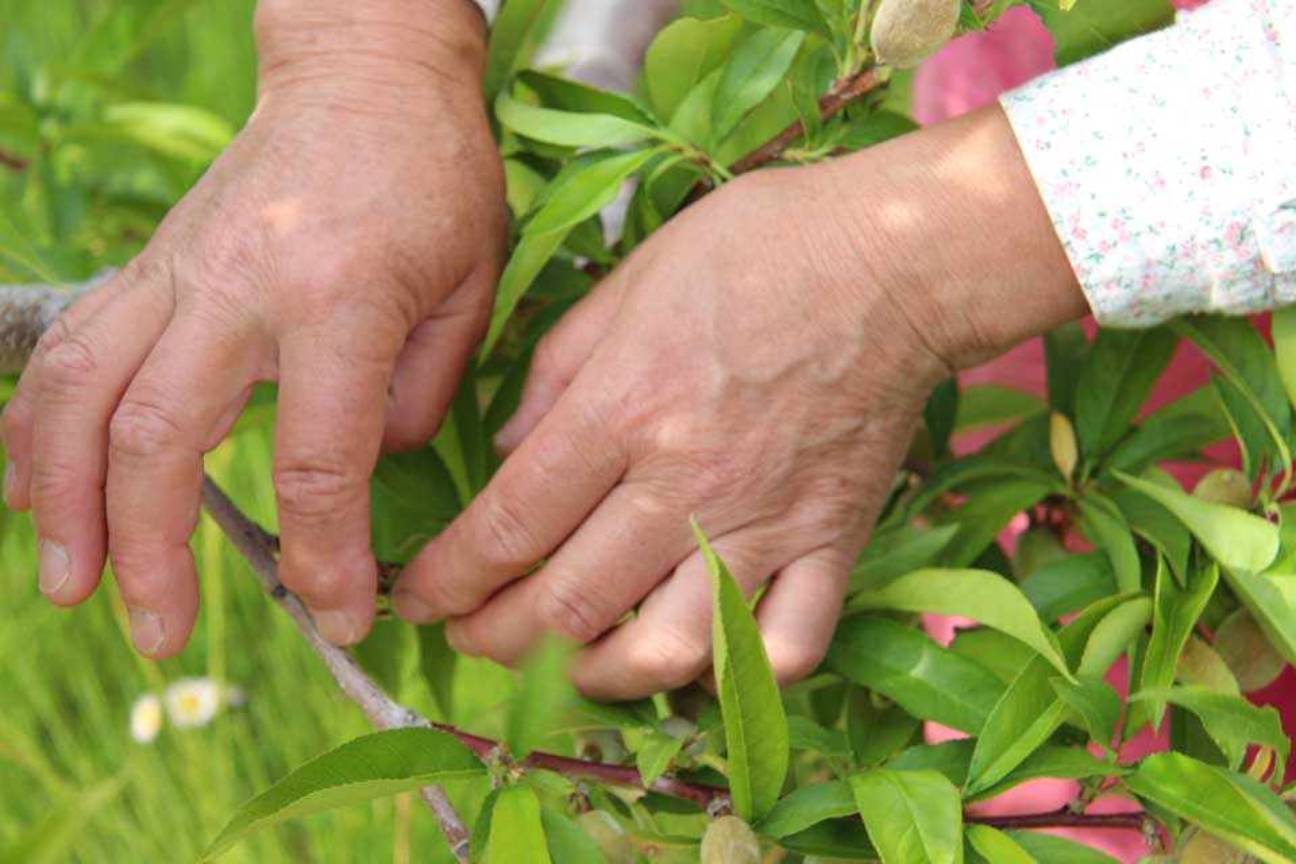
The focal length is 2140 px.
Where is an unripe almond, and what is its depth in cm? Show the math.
Location: (1248, 651)
Endpoints: (1227, 617), (1266, 686)
Size in pixels = √((1266 - 1227)² + (686 - 617)²) = 79 px
Real size ≈ 2.2 cm
Depth = focal length × real size / size in pixels = 2140 × 2.2 / 79 = 59.6 cm
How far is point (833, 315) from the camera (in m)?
0.60
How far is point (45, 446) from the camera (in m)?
0.58
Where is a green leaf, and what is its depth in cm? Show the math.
Location: (744, 697)
Endpoints: (695, 524), (766, 813)
Size in pixels = √((766 - 695)² + (813 - 524)²) = 298 px
Real size ≈ 7.2 cm
Depth = focal length × real size / size in pixels = 2140 × 7.2 / 298 = 51.7 cm
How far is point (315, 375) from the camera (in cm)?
58.4
